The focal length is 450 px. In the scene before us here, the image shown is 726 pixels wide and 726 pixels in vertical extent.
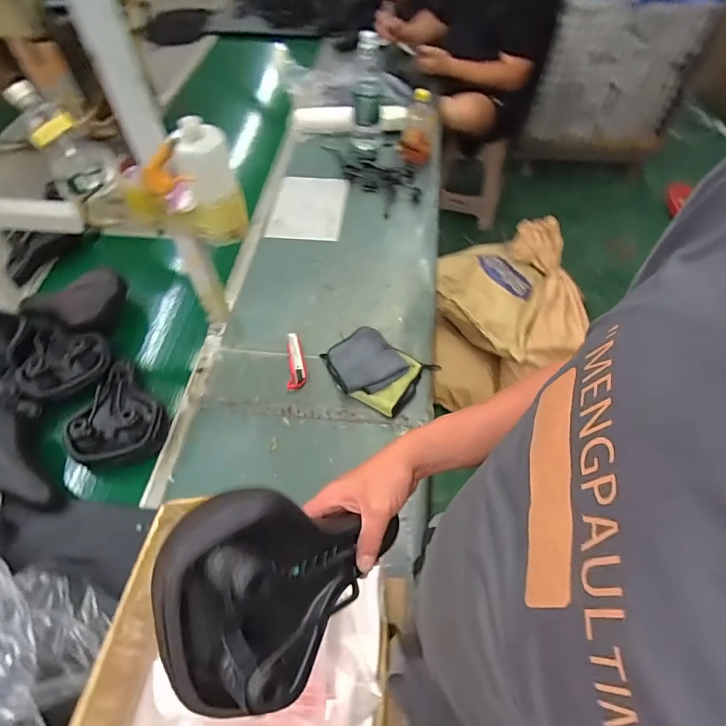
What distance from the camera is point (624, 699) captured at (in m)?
0.195

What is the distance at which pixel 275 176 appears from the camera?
1552 mm

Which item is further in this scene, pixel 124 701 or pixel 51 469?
pixel 51 469

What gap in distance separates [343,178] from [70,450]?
42.41 inches

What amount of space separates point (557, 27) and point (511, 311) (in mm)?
1484

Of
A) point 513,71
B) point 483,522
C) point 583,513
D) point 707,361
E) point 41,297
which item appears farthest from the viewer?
point 513,71

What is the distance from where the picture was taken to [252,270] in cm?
116.5

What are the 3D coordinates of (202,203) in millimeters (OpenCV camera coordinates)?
(-290, -289, 822)

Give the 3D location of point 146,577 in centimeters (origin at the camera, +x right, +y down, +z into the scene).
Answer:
(-27.9, 27.7, 58.5)

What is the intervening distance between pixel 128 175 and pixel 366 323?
589 mm

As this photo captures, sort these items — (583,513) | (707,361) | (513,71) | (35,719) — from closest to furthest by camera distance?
(707,361), (583,513), (35,719), (513,71)

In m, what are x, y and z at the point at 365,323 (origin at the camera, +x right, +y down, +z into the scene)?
(0.006, -0.099, 1.142)

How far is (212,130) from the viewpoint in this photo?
0.792 m

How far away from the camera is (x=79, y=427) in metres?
0.849

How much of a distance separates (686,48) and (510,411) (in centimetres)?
235.2

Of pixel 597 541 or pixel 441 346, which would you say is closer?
pixel 597 541

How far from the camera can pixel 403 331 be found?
113.0 centimetres

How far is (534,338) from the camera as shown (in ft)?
5.046

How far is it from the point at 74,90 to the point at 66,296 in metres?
0.994

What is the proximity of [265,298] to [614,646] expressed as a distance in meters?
1.026

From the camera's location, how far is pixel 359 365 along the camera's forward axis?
3.287 ft

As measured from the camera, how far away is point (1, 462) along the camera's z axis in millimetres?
821

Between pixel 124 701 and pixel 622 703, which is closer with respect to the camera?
pixel 622 703
